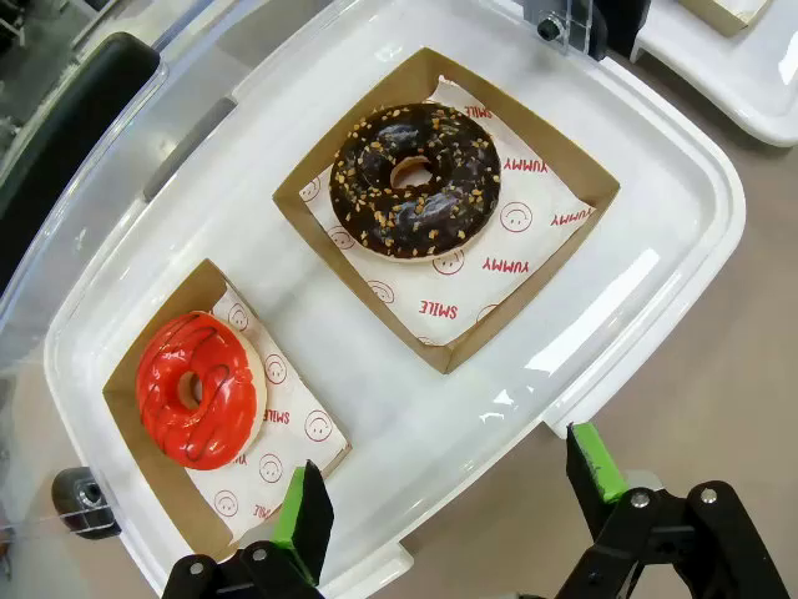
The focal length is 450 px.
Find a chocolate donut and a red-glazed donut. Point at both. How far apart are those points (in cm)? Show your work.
Chocolate donut: pixel (414, 221), depth ≈ 23.0 cm
Red-glazed donut: pixel (203, 437), depth ≈ 23.3 cm
Difference in the image plane ≈ 16.6 cm
Depth difference = 23.3 − 23.0 = 0.3 cm
Distance = √(difference in the image plane² + depth difference²) = √(16.6² + 0.3²) = 16.6 cm
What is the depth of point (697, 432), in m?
0.217
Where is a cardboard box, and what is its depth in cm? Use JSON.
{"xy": [414, 80], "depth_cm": 25.9}
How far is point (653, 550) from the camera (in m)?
0.081
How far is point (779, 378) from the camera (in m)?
0.214
